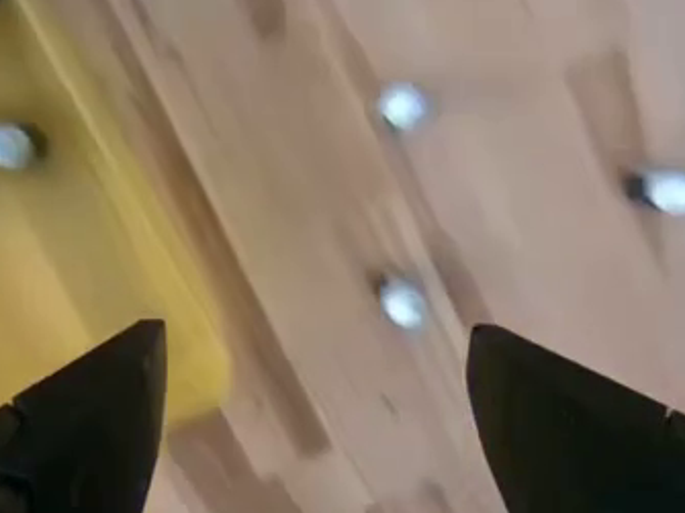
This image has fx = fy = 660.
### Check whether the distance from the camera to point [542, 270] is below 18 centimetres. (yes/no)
No

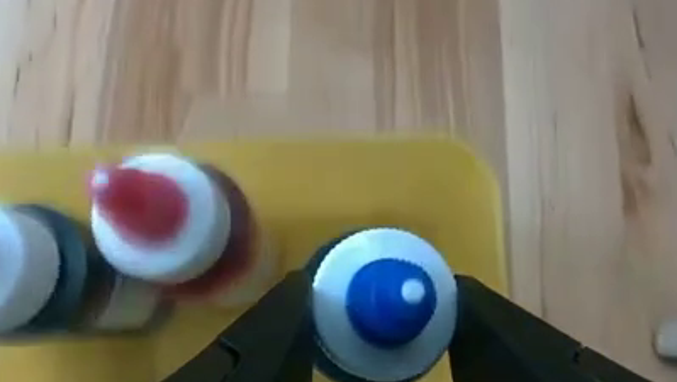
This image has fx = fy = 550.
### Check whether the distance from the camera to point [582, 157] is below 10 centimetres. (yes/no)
No

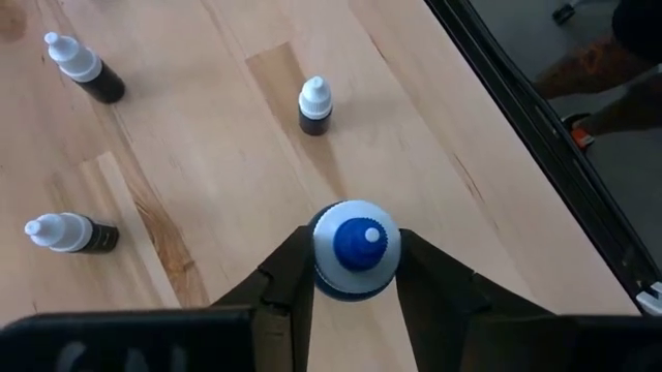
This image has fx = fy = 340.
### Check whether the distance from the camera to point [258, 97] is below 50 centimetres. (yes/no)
Yes

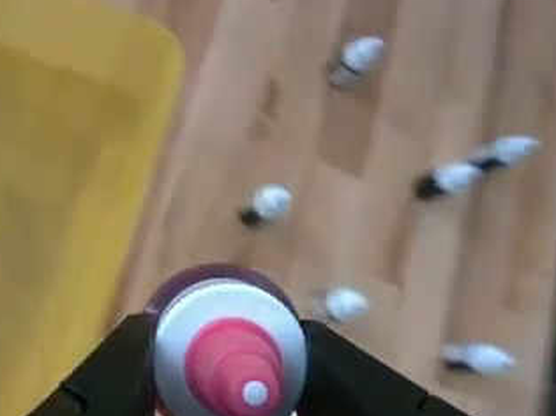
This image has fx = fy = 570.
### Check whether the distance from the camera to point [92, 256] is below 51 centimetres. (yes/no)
Yes

